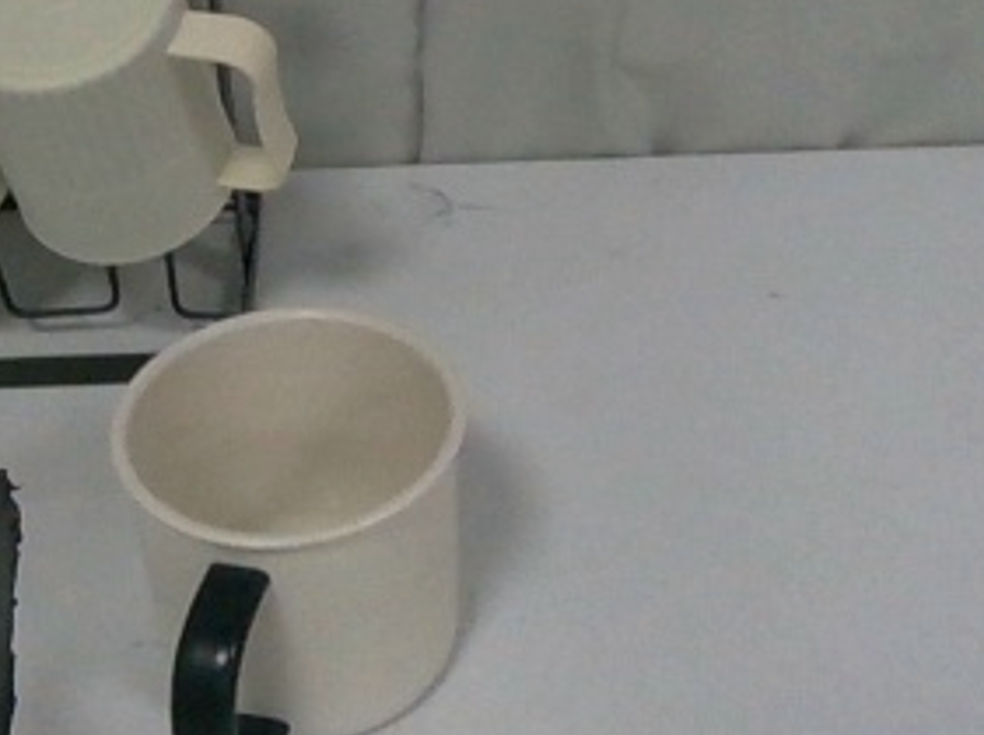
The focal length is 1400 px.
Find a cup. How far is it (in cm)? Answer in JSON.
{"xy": [285, 446], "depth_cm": 43.2}
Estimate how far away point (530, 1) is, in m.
0.578
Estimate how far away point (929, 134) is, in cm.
63.4
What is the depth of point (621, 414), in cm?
49.3
